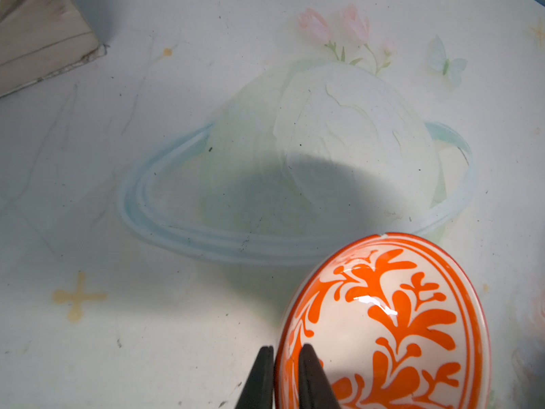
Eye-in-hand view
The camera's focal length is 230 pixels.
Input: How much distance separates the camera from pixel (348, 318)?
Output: 139 millimeters or so.
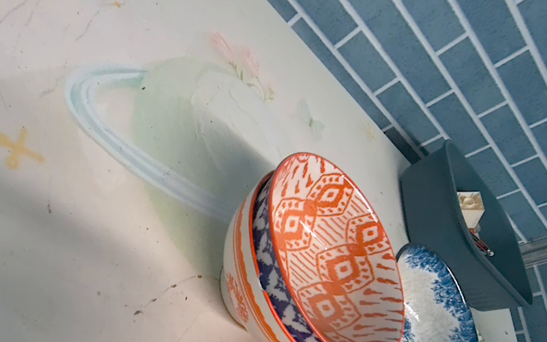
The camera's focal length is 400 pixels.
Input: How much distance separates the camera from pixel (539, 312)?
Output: 788 millimeters or so.
